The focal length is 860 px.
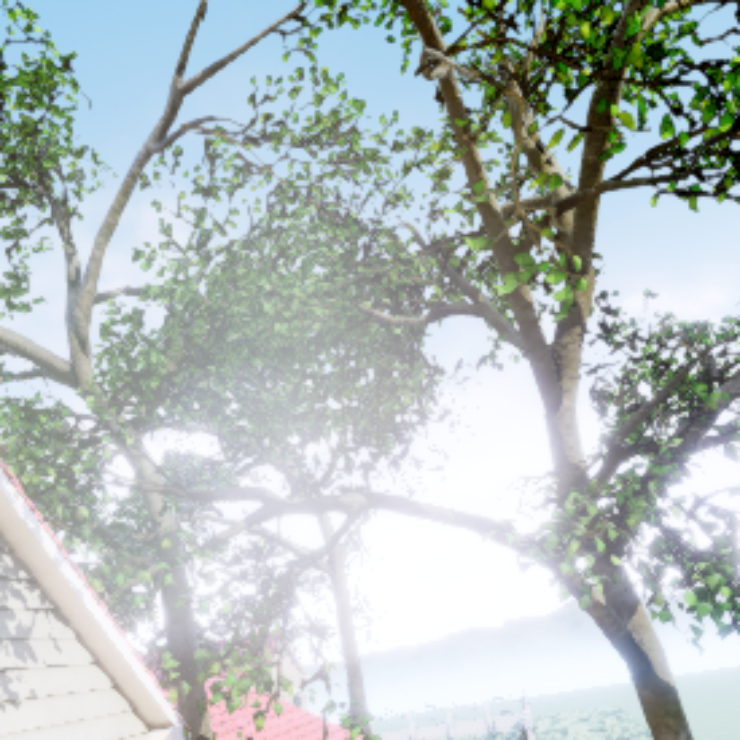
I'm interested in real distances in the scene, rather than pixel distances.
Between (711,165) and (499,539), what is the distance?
17.7ft

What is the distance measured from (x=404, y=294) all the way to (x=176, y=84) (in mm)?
8860

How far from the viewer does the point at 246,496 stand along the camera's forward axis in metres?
11.3

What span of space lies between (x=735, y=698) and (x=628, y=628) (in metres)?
61.7

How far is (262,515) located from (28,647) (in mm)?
4492

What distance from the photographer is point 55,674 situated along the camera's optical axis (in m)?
7.10

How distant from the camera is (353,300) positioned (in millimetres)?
14737

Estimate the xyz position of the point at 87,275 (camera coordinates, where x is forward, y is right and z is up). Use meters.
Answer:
(21.51, -7.21, 2.28)

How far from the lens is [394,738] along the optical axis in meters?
67.5

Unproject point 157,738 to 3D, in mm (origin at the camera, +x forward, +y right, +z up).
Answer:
(8525, -2265, -3917)

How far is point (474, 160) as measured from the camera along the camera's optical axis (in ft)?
38.2

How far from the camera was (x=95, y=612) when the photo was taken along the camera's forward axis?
757 centimetres

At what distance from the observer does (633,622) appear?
12.5m

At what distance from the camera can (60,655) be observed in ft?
23.8

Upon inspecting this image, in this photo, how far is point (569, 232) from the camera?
13350 millimetres

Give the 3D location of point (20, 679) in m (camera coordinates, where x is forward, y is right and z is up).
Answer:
(6.57, -2.89, -2.55)
